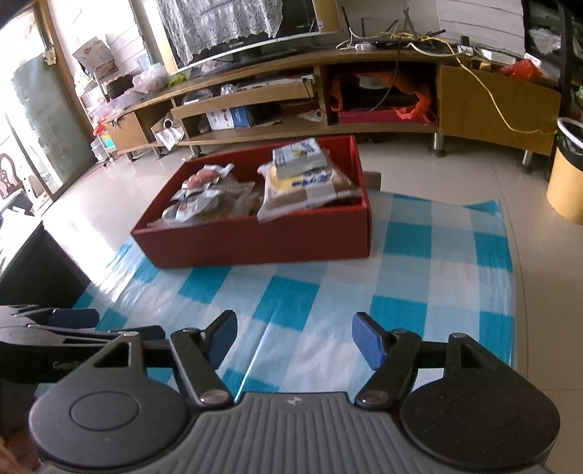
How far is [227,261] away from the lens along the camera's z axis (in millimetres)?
319

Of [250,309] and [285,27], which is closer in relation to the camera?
[250,309]

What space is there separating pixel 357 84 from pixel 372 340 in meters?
0.985

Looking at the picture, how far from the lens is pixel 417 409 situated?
4.9 cm

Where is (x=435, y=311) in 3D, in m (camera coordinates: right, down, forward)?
(0.136, 0.055, 0.230)

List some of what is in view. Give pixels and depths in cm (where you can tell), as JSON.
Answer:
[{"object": "yellow bin", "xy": [567, 175]}, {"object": "red open box", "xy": [255, 243], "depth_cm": 29.0}, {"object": "blue-and-white checked cloth", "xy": [419, 277], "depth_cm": 26.0}, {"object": "bread pack", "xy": [310, 190], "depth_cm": 26.3}, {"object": "long wooden TV bench", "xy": [325, 95], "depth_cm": 82.2}, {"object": "white block pack", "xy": [299, 155], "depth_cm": 29.9}]

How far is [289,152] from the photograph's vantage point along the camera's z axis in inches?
12.42

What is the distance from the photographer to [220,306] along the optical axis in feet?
0.945

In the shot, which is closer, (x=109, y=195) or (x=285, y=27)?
(x=285, y=27)

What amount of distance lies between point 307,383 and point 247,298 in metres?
0.115

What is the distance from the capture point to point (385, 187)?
0.806m

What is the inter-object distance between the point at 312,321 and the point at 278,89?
0.845 meters

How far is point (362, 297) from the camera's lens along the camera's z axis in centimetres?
26.1

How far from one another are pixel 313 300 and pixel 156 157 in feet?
5.503

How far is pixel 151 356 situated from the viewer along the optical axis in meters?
0.081

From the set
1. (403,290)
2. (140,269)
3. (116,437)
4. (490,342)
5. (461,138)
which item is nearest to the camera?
(116,437)

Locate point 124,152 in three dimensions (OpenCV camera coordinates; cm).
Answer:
(-116.3, -69.8, 151.3)

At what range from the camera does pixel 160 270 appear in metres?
0.348
